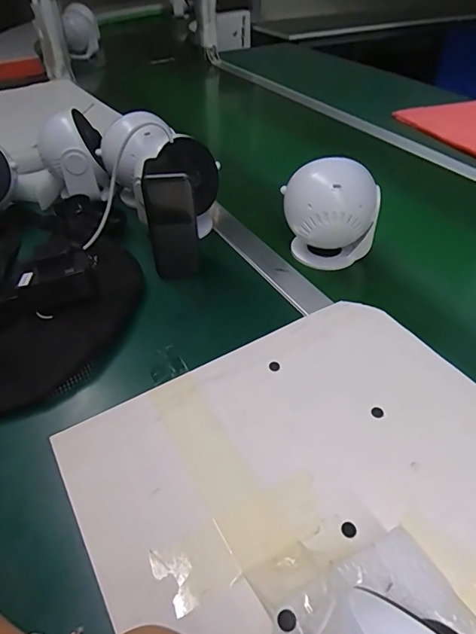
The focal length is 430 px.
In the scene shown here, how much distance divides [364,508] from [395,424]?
0.084 metres

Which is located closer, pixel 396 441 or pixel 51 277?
pixel 396 441

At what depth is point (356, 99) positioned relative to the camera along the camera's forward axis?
141.3cm

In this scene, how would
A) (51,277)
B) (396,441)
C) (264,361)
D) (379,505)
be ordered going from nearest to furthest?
(379,505), (396,441), (264,361), (51,277)

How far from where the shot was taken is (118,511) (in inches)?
12.66

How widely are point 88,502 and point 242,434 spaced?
0.429 feet

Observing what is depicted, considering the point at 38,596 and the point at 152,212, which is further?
the point at 152,212

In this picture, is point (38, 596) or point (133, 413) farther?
point (133, 413)

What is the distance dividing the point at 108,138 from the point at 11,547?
516 mm

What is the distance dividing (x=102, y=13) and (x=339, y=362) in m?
2.271

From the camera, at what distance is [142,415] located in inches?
15.12

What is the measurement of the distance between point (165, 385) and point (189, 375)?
2.5 cm

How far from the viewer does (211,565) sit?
0.291m

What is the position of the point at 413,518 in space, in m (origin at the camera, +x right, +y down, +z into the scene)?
(0.128, 0.147, 0.316)

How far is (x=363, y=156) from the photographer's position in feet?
4.968

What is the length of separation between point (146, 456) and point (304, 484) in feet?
0.421

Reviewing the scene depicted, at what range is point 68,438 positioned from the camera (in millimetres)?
370

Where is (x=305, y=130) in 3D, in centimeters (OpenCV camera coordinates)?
(23.7, -65.5, 152.2)

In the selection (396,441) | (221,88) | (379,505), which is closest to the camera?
(379,505)

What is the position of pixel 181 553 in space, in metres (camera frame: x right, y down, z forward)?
(-0.039, 0.162, 0.297)

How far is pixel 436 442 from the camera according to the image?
36.1cm

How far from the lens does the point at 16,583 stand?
0.941ft

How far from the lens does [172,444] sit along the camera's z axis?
1.185 ft
